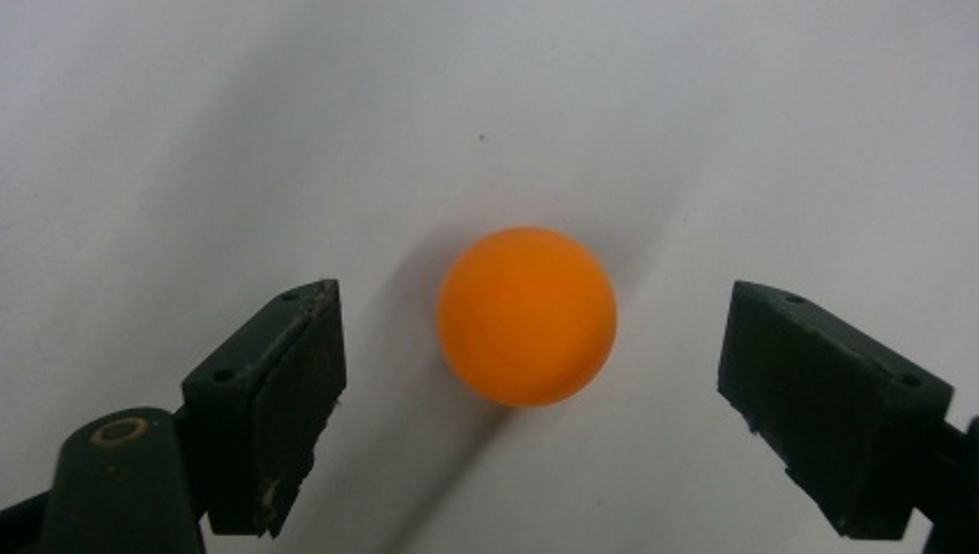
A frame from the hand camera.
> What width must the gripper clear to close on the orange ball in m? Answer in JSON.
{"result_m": 0.040}
